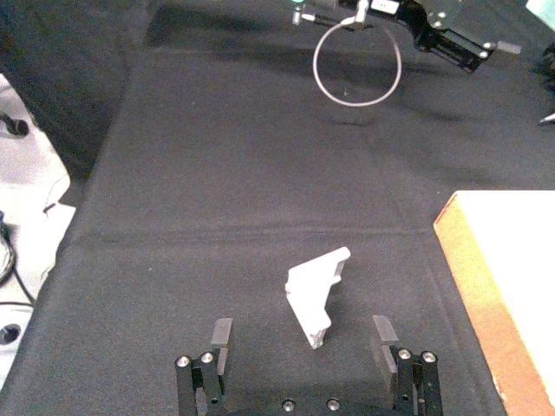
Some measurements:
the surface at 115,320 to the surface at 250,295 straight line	83 mm
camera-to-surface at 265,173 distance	289 mm
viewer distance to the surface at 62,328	203 mm
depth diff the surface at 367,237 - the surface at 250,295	34 mm
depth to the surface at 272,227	256 mm
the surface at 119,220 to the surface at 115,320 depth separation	44 mm
